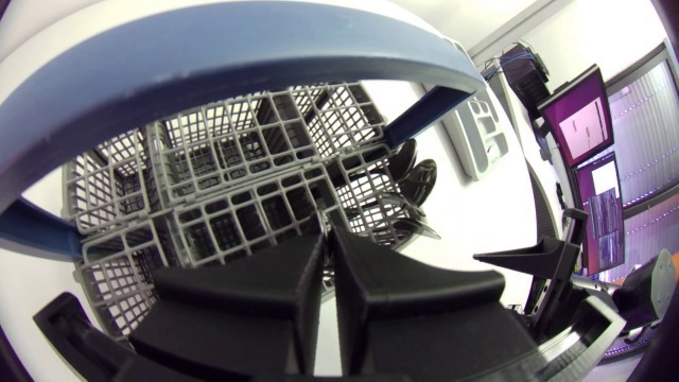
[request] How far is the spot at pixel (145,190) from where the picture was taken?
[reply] 3.7 in
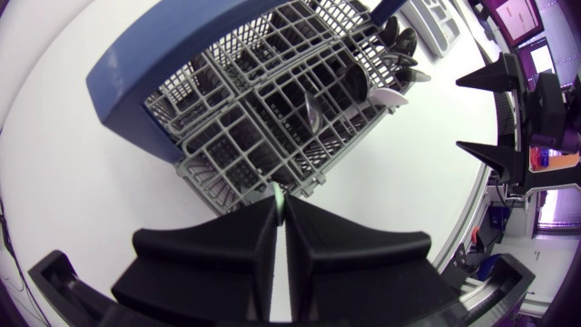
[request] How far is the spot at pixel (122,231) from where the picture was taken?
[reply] 7.7 in
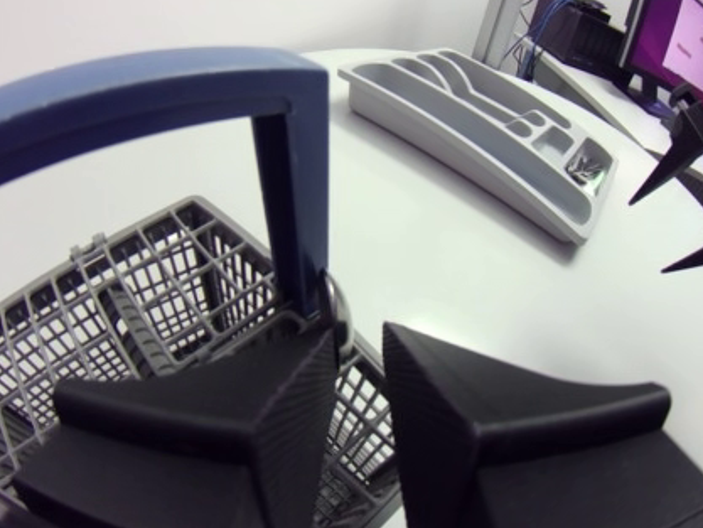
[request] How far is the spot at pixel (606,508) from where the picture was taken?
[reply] 1.1 in
